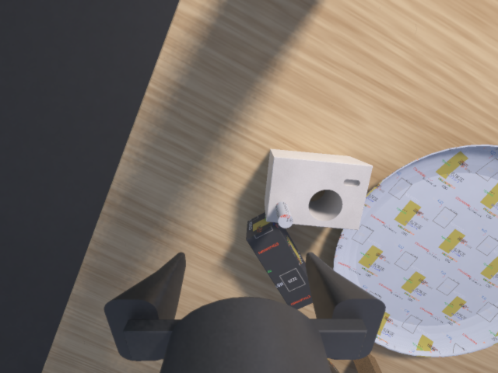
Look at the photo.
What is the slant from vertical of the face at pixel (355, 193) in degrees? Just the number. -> 90
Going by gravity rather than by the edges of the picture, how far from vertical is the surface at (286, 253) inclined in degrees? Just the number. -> 89
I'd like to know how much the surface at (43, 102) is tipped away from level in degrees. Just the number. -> 0
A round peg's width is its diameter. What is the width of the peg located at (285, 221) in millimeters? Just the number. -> 12
